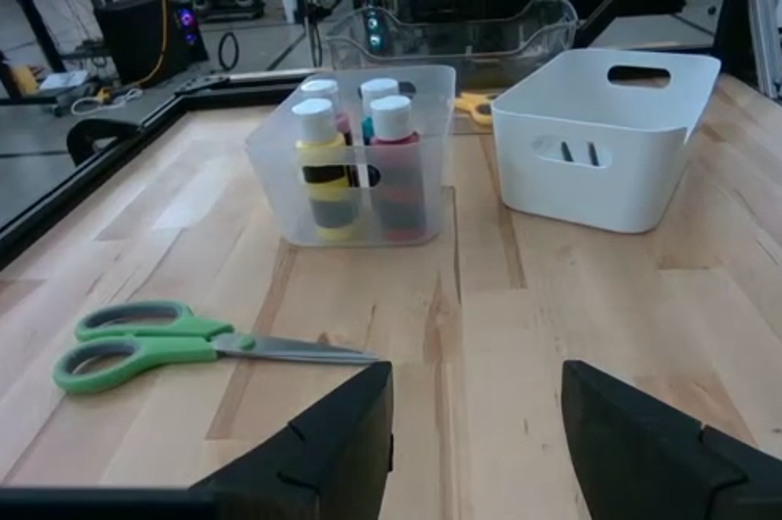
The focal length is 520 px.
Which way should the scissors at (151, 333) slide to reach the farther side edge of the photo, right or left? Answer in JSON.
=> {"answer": "right"}
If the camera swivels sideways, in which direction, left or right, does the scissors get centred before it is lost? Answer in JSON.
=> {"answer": "left"}
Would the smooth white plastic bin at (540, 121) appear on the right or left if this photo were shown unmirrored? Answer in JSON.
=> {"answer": "right"}
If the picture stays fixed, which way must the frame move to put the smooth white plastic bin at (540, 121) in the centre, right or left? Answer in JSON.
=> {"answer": "right"}
